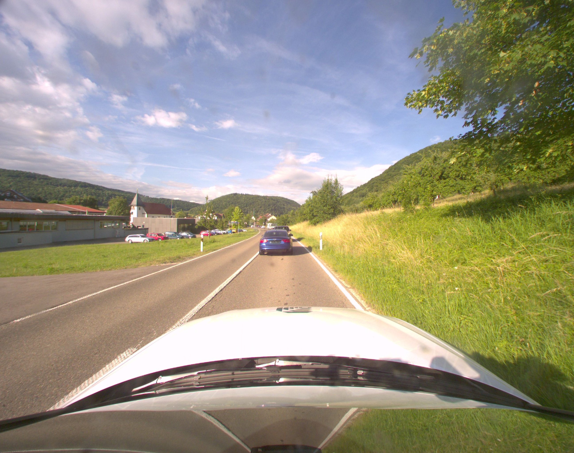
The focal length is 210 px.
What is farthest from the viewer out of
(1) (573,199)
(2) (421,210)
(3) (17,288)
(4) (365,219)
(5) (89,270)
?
(4) (365,219)

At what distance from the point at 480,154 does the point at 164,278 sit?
9.62 meters

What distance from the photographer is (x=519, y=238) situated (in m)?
5.21

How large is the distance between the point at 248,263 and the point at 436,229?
298 inches

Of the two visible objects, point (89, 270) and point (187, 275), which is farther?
point (89, 270)

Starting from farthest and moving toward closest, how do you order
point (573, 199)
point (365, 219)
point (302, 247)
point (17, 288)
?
point (365, 219) → point (302, 247) → point (17, 288) → point (573, 199)

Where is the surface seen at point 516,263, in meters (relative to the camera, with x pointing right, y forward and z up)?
(4.63, 4.40, -0.78)

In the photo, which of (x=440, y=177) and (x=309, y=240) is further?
(x=440, y=177)

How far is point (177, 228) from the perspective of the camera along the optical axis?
6739 centimetres

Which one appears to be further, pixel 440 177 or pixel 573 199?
pixel 440 177

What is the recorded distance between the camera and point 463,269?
429cm

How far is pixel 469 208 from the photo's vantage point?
9.49 metres

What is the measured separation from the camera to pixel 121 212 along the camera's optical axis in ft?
258

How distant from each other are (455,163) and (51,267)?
64.2 feet

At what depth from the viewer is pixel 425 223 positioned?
1010 centimetres

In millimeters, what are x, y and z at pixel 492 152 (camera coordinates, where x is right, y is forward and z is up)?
(5110, 5444, 1820)

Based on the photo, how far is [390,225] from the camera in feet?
43.4

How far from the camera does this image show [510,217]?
591 centimetres

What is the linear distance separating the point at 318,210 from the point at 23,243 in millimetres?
44260

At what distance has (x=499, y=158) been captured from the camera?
526 cm

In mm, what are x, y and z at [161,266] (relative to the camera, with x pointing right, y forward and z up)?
(-5269, 8707, -1643)

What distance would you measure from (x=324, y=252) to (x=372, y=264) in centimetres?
457

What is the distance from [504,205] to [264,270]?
8.87m
